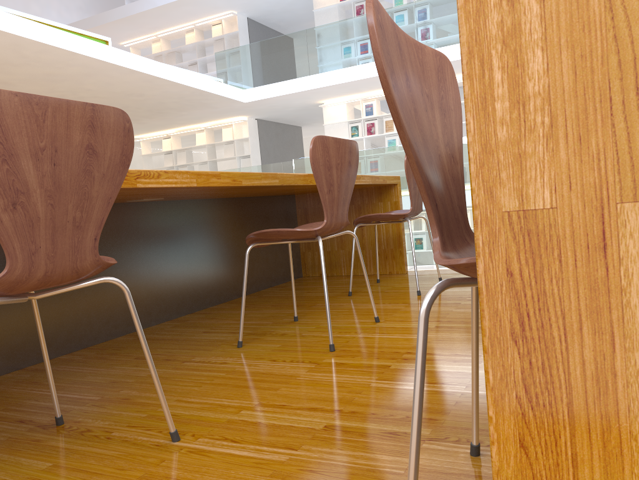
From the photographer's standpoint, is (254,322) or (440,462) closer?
(440,462)

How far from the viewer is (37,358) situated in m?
1.97

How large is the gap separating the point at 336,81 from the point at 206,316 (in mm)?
6738

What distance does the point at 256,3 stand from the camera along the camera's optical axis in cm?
1036

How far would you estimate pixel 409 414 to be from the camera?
1199mm

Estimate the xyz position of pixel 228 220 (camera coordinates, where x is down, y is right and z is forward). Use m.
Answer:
(-0.11, -0.50, 3.03)

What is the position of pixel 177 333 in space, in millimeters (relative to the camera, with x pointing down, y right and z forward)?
(383, -583, 2272)

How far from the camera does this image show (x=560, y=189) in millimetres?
255

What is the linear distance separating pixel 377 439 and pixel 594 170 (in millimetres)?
940

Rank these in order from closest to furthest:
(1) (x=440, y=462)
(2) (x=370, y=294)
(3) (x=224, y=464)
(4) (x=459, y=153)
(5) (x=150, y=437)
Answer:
(4) (x=459, y=153) < (1) (x=440, y=462) < (3) (x=224, y=464) < (5) (x=150, y=437) < (2) (x=370, y=294)

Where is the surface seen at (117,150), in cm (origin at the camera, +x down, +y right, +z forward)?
(-17, -39, 108)

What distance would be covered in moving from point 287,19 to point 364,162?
8.85 meters

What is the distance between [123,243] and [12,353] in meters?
0.63

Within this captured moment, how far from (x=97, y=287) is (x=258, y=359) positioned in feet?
2.83

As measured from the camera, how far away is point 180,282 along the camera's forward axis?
266cm

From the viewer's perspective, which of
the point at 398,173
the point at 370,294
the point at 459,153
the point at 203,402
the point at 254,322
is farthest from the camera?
the point at 398,173

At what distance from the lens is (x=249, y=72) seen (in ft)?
31.1

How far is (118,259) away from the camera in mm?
2325

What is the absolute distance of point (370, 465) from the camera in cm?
98

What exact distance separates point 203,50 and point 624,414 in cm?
1219

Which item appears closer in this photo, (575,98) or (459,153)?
(575,98)

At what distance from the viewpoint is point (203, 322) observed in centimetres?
245

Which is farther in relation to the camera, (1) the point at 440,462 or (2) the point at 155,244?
(2) the point at 155,244
